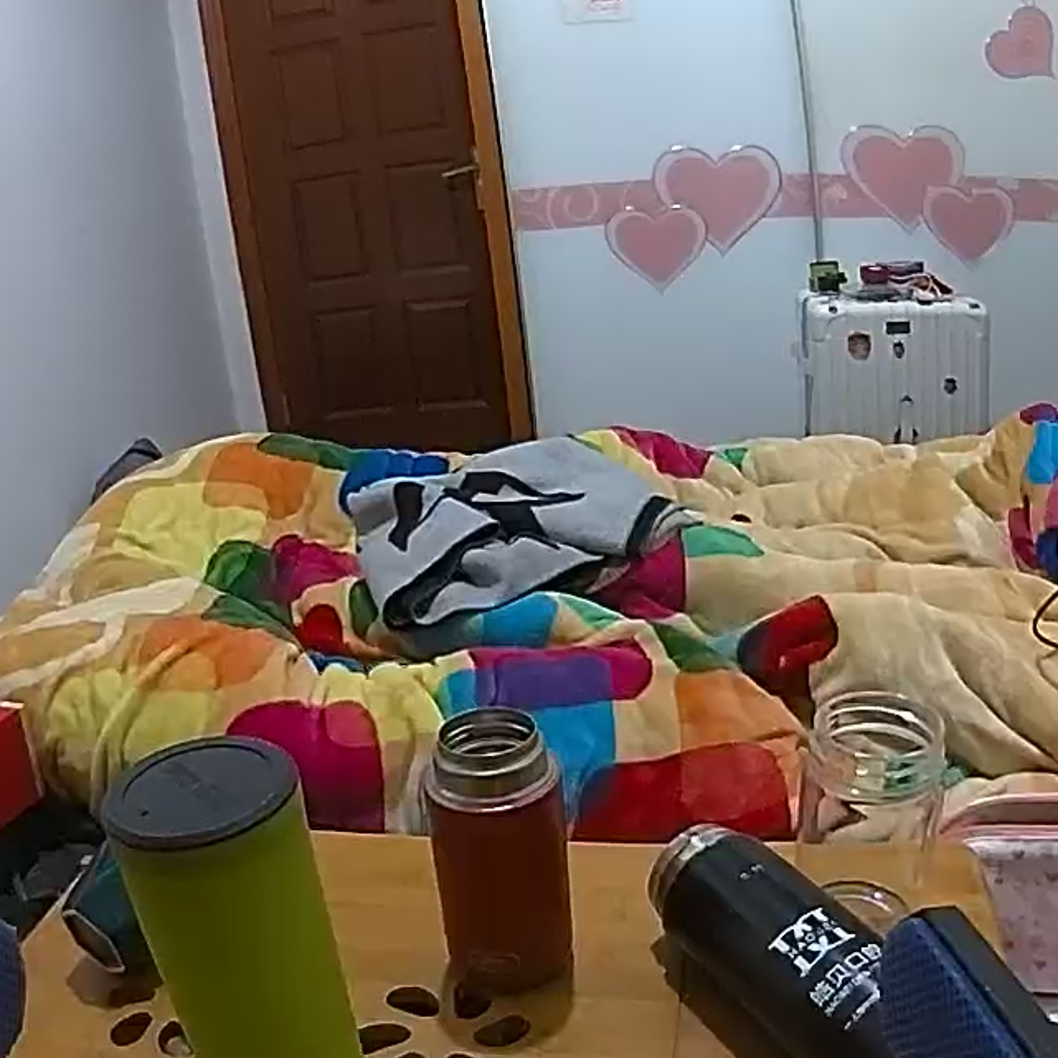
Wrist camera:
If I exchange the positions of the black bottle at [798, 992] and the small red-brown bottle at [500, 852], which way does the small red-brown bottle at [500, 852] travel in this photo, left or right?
right
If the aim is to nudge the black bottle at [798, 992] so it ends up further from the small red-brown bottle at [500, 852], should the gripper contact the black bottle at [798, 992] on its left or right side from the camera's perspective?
left
